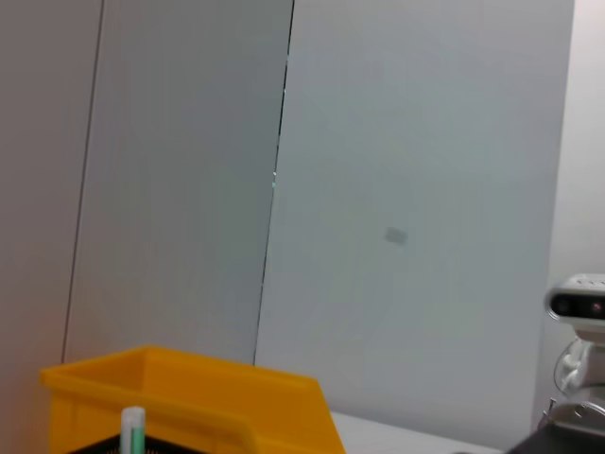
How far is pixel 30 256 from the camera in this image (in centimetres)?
47.5

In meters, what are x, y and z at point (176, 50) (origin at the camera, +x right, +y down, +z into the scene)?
(-0.130, -0.193, 0.626)

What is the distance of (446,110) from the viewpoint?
821 mm

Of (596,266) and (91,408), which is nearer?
(91,408)

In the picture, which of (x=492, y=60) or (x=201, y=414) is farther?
(x=492, y=60)

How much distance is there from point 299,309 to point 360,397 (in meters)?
0.156

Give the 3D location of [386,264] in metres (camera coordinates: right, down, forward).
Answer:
(0.131, 0.052, 0.840)

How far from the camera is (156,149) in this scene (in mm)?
612

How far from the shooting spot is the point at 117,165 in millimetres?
558

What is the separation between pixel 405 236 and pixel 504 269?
0.140m

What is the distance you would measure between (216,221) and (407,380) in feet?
1.173

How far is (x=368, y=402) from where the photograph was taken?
2.765 feet

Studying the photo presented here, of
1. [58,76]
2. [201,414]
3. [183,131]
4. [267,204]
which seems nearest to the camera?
[201,414]

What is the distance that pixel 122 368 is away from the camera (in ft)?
1.760

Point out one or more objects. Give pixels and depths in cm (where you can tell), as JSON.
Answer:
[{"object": "trash can", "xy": [190, 398]}, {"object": "stick", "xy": [133, 430], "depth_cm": 36.1}]

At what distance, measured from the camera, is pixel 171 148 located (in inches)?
25.01

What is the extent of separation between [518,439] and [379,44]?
587 millimetres

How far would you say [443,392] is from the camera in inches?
31.99
